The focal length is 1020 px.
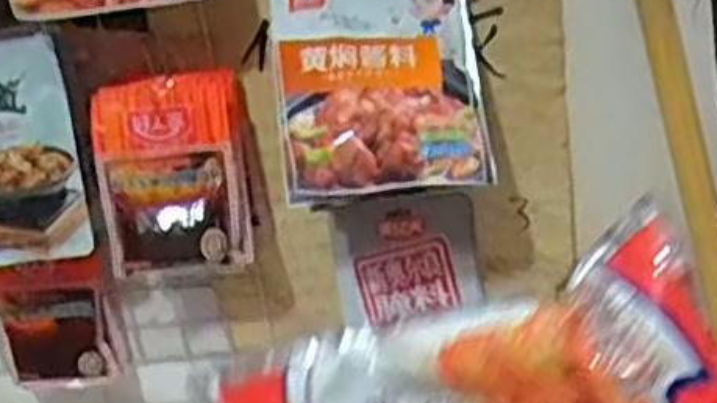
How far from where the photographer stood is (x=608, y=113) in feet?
3.11

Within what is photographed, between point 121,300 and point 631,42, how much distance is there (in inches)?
21.77

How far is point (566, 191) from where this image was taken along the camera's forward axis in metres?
0.96

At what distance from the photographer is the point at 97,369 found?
104.5 cm

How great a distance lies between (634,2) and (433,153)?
22.9 centimetres

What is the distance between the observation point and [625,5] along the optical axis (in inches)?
34.40

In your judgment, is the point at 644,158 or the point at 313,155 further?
the point at 644,158

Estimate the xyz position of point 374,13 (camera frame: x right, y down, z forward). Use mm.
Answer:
(13, -155, 841)

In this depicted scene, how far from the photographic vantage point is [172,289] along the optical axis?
1.05 metres

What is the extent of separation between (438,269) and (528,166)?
135 millimetres

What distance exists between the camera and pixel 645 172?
0.95 metres

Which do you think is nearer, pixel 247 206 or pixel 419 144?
pixel 419 144

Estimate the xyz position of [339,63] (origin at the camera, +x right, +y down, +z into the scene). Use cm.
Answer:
(-1.5, -11.1, 82.2)

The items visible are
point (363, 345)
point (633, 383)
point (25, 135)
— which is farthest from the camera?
point (25, 135)

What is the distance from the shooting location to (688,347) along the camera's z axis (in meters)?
0.41

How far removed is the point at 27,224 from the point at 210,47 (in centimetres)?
22.6

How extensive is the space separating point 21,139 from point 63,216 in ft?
0.25

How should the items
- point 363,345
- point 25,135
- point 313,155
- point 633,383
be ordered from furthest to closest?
point 25,135 → point 313,155 → point 363,345 → point 633,383

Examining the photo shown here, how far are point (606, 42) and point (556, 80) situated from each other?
0.06 meters

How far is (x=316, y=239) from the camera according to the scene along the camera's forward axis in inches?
39.23

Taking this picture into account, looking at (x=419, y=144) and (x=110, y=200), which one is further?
(x=110, y=200)

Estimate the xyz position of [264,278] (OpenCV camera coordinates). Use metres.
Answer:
(-0.094, 0.078, 1.028)

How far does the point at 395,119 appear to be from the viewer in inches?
31.66
